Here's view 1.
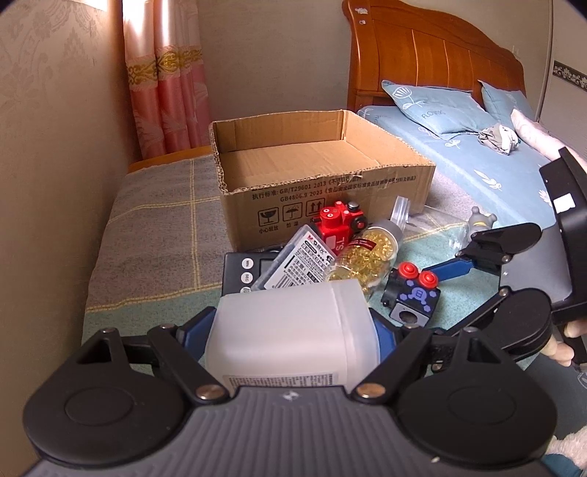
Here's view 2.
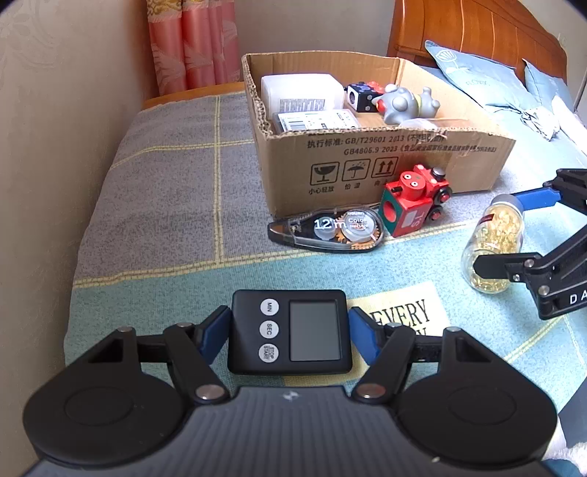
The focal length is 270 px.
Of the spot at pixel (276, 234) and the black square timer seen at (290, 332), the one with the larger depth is the spot at pixel (276, 234).
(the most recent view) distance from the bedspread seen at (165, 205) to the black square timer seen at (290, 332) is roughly sixteen centimetres
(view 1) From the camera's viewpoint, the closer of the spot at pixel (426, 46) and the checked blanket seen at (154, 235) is the checked blanket seen at (154, 235).
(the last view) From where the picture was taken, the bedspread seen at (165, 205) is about twenty-two centimetres away.
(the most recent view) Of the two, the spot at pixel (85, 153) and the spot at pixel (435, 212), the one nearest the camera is the spot at pixel (435, 212).
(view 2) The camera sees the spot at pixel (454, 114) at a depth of twenty-seven centimetres.
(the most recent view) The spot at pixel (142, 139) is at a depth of twenty-eight centimetres.
